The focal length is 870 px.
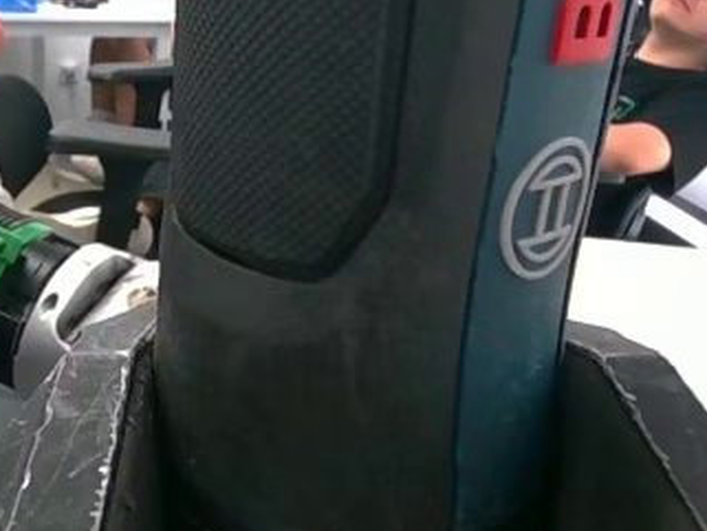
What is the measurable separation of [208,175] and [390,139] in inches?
0.60

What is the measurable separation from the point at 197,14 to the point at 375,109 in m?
0.017

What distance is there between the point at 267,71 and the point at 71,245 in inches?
9.04

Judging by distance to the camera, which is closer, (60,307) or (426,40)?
(426,40)

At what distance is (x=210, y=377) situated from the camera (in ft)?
0.234

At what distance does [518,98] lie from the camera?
0.202ft

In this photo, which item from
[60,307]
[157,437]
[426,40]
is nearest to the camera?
[426,40]

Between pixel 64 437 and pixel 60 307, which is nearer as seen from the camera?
pixel 64 437

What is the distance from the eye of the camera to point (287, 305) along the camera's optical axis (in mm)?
66

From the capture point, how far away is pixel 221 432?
0.073 m

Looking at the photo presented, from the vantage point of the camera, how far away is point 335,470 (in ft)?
0.230

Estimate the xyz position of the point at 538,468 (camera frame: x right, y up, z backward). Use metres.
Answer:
(0.017, -0.018, -0.080)

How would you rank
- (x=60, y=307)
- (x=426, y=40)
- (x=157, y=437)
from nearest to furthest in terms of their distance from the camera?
(x=426, y=40) < (x=157, y=437) < (x=60, y=307)

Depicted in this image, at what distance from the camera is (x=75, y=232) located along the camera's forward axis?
284 mm

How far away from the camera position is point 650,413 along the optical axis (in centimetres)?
7.2

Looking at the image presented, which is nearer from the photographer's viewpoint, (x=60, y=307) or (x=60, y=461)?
(x=60, y=461)

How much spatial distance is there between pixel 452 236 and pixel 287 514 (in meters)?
0.028

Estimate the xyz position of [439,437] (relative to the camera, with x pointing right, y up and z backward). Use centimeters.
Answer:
(0.7, -1.4, -7.0)

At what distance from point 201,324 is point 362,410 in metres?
0.015

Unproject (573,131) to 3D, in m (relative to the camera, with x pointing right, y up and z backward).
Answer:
(0.016, 0.010, -0.066)

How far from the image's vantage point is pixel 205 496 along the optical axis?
76 mm

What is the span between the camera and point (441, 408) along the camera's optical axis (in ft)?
0.225
